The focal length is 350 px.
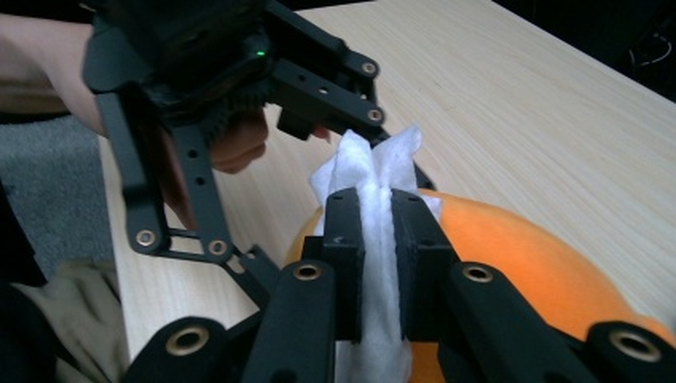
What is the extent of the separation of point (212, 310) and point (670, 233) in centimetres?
35.5

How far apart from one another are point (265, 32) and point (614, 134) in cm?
38.9

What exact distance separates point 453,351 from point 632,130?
434mm

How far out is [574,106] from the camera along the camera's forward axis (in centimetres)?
39.1

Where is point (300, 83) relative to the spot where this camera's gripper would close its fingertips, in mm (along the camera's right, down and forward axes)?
(-23, -49, 24)

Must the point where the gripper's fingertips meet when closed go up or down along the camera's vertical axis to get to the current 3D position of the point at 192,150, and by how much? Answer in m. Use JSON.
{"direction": "up", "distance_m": 0.021}

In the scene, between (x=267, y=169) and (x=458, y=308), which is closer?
(x=458, y=308)

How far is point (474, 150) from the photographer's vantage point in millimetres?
327

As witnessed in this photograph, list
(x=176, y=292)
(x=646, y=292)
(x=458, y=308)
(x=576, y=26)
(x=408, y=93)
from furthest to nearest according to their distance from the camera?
(x=576, y=26) > (x=408, y=93) > (x=646, y=292) > (x=176, y=292) > (x=458, y=308)

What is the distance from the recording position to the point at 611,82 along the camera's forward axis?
0.43 meters

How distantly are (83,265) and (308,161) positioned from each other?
25.9cm

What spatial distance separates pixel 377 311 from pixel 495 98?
1.231 feet

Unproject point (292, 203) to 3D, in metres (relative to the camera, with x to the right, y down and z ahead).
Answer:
(-0.035, 0.009, 0.270)

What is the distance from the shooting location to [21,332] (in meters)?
0.25

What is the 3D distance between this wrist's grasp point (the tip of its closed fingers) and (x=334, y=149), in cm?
20.6

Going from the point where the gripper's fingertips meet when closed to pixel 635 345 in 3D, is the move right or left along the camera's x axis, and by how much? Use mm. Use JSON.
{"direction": "right", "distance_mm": 37}

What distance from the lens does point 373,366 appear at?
7.8 centimetres

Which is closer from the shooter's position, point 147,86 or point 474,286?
point 474,286

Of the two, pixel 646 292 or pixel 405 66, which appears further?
pixel 405 66

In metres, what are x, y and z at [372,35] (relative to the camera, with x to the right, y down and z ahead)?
(0.046, -0.208, 0.462)

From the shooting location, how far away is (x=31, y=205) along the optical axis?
1.02 meters

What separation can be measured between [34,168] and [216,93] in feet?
4.43

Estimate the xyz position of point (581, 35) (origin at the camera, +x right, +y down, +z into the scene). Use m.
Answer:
(0.923, -0.590, 1.304)

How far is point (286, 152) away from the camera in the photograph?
1.004 ft

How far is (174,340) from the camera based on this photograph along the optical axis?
0.179 feet

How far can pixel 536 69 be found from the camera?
1.446 feet

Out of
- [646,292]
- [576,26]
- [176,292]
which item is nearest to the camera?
[176,292]
